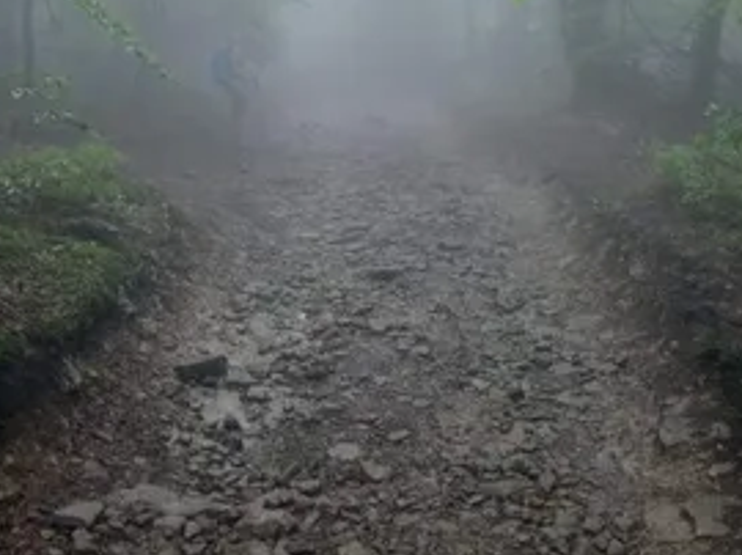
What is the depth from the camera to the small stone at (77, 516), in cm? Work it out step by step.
Edge pixels: (52, 514), (103, 511)
True size parallel to the image plane ≈ 28.6 cm
Apparent size = sqrt((103 - 52)^2 + (514 - 511)^2) = 51 px
Focal length ≈ 850 px
Depth = focal length * true size / apparent size = 850 * 28.6 / 51 = 476.7 cm
